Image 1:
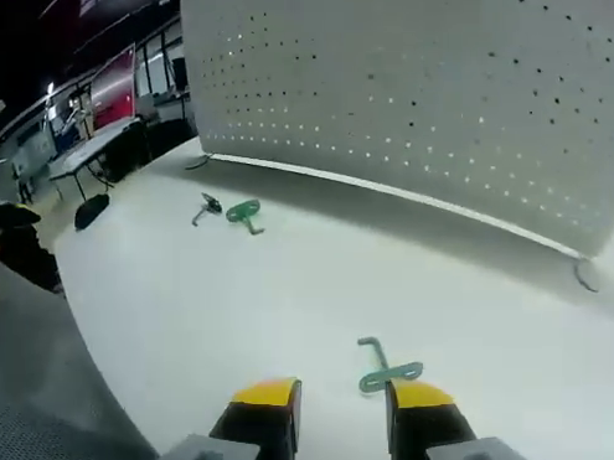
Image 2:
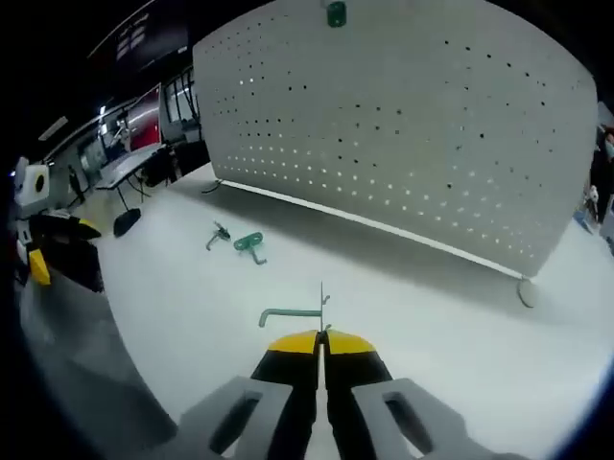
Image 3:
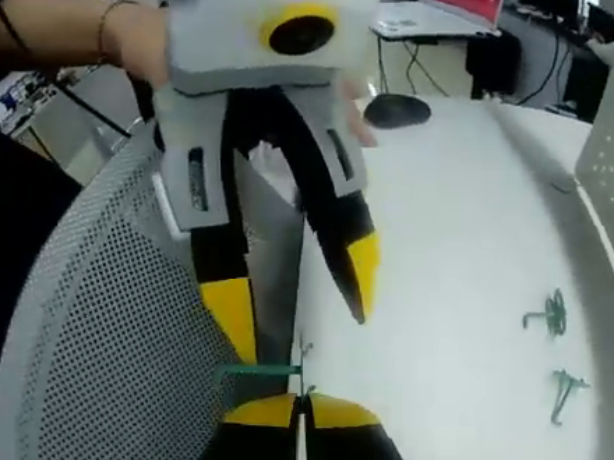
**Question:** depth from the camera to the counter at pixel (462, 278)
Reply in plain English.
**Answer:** In this image, the depth of the counter at pixel (462, 278) is roughly 24.1cm.

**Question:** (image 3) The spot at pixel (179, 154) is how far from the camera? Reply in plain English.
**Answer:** From the look of it, the spot at pixel (179, 154) is 10.9cm from the camera.

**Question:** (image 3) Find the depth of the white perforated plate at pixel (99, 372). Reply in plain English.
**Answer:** Along the camera's viewing axis, the white perforated plate at pixel (99, 372) is 13.0cm out.

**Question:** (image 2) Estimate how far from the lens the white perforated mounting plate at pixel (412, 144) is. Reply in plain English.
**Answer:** In camera coordinates, the white perforated mounting plate at pixel (412, 144) has a depth of 20.8cm.

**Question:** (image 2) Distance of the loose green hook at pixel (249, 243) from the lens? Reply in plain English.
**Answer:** The camera's distance to the loose green hook at pixel (249, 243) comes out to 27.4cm.

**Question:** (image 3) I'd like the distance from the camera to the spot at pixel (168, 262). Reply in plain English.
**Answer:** The distance from the camera to the spot at pixel (168, 262) is 18.7cm.

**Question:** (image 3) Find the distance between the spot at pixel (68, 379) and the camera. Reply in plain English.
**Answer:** The spot at pixel (68, 379) sits 11.2cm from the camera.

